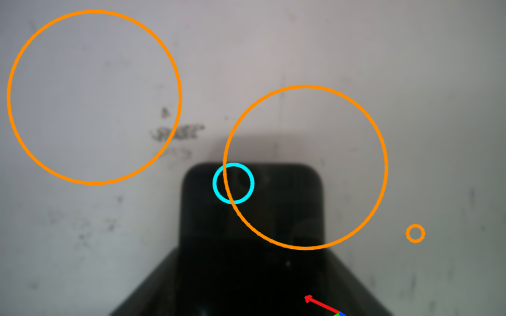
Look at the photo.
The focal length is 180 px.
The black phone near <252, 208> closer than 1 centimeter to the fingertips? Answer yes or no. no
